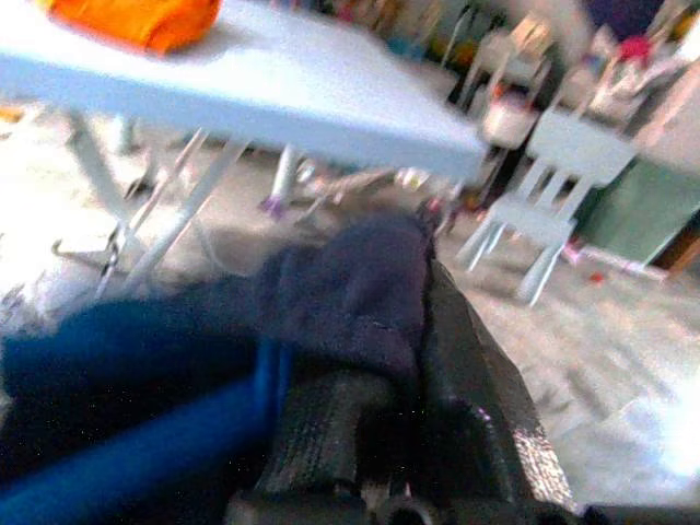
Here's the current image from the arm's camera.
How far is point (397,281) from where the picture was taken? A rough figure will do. 7 centimetres
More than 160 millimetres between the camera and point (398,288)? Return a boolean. false
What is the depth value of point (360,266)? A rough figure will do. 7 centimetres
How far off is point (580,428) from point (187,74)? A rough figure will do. 133 centimetres
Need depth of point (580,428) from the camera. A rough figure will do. 125 centimetres
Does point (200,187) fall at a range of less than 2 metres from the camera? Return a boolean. true
